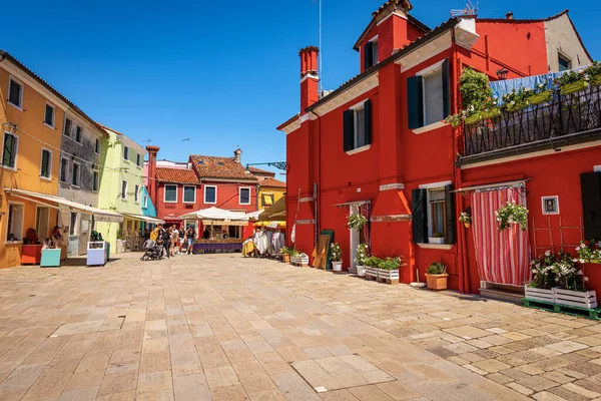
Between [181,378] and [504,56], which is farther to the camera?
[504,56]

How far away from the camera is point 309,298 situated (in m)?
8.27

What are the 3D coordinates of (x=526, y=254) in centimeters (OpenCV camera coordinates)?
(474, 112, 758)

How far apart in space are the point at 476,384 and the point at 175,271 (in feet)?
38.6

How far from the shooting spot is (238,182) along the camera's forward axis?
34.2m

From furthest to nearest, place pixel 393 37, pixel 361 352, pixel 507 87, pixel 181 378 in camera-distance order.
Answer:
pixel 393 37 → pixel 507 87 → pixel 361 352 → pixel 181 378

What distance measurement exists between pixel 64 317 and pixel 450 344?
6452 millimetres

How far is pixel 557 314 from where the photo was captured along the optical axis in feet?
21.7

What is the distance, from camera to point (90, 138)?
2197 cm

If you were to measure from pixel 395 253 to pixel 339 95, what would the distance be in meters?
6.57

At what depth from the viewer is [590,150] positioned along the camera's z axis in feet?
22.1

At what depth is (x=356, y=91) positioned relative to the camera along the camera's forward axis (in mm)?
13133

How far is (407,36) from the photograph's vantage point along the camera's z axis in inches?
476

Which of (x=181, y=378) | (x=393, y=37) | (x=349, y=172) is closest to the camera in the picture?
(x=181, y=378)

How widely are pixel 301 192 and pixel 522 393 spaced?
13.2 m

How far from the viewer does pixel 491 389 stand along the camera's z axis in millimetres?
3572

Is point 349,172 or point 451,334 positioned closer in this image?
point 451,334

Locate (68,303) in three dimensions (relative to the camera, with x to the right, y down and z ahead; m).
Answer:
(-4.91, 2.18, 7.65)

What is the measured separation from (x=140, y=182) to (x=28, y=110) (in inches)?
563

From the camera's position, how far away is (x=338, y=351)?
468 centimetres

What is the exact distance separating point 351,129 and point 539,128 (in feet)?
22.0

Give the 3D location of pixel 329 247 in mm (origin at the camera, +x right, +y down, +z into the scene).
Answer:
(1113, 1816, 14078)

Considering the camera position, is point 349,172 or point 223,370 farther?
point 349,172
